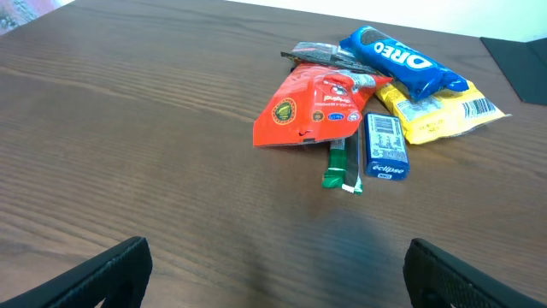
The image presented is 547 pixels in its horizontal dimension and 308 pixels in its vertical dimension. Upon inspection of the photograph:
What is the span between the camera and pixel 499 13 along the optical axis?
0.491m

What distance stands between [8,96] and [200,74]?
0.234 metres

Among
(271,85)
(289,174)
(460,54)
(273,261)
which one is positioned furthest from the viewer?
(460,54)

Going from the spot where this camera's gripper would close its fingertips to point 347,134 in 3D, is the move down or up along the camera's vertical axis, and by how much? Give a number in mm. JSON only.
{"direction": "up", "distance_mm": 51}

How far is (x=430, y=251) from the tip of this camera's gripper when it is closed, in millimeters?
49

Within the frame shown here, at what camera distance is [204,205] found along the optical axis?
24.9 cm

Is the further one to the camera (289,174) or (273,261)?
(289,174)

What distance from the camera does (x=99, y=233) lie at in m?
0.228

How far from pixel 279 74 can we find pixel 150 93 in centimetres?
17.5

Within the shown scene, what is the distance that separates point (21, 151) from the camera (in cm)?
28.2

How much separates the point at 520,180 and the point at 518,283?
0.397 feet

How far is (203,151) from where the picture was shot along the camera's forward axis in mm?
293

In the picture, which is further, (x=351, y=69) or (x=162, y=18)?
(x=162, y=18)

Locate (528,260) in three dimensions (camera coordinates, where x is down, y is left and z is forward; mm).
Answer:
(88, -210, 228)

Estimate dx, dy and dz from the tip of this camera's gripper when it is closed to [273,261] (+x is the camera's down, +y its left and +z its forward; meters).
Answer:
(0.050, 0.001, 0.124)

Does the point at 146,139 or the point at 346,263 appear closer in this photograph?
the point at 346,263

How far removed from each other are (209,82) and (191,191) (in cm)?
17.7

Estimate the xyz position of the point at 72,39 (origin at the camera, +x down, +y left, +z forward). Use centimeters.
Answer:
(-18.5, 32.8, 44.2)

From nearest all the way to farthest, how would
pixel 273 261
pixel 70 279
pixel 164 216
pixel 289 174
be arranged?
pixel 70 279 → pixel 273 261 → pixel 164 216 → pixel 289 174

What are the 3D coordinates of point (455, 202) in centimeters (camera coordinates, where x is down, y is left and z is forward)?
(4.6, -17.3, 26.4)

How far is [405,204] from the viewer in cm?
26.0

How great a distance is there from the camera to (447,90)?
314 millimetres

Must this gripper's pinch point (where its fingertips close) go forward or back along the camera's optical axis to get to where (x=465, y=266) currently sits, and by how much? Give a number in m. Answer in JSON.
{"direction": "back", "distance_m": 0.024}

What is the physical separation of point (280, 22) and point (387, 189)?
0.386 m

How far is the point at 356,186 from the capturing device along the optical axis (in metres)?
0.265

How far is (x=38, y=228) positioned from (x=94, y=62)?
0.270 m

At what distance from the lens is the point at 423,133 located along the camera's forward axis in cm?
29.9
